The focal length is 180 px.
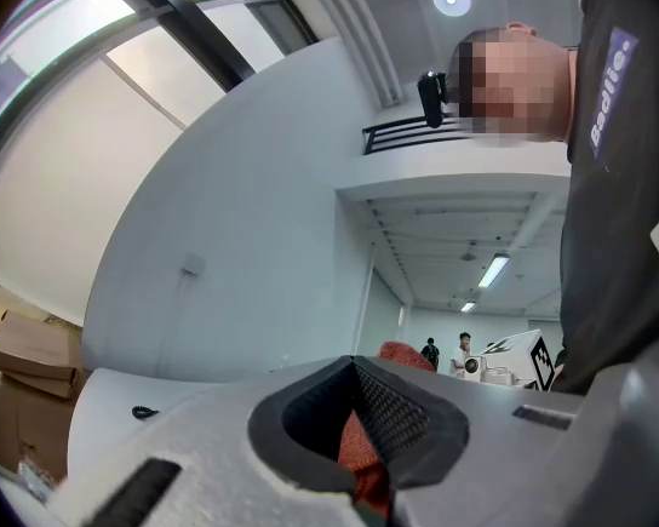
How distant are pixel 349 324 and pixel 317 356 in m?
0.620

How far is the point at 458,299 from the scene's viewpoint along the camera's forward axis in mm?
3990

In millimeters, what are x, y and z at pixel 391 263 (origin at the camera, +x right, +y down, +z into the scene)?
(1154, -3, 3259)

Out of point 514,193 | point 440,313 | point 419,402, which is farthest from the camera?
point 440,313

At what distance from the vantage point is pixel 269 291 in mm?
1141

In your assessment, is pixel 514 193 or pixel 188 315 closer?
pixel 188 315

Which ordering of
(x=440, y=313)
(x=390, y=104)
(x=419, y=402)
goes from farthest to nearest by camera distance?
(x=440, y=313) → (x=390, y=104) → (x=419, y=402)

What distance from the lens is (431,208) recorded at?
1.931 m

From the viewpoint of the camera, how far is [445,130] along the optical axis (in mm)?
1604

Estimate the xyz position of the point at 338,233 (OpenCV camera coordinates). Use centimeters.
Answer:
(8.9, -30.6, 182.6)

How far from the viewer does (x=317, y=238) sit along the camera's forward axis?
5.091ft

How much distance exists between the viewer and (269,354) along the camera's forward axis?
1.104m

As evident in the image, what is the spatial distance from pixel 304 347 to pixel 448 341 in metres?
4.905

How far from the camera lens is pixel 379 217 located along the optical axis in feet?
7.868

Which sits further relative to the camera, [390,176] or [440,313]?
[440,313]

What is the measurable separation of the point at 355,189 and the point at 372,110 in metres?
2.269

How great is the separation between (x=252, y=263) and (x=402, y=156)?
5.248 feet

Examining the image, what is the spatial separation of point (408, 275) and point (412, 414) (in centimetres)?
406.4

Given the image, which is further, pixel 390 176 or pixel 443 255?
pixel 443 255

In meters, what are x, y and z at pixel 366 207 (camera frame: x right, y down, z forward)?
(0.446, -0.689, 2.162)

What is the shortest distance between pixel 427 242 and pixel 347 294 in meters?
1.552

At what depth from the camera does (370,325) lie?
3.107 meters

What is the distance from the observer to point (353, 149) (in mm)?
2064
